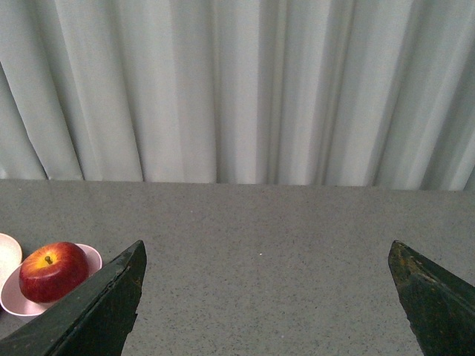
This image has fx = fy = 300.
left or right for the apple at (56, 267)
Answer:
left
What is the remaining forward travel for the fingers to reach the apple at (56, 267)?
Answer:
19.5 centimetres
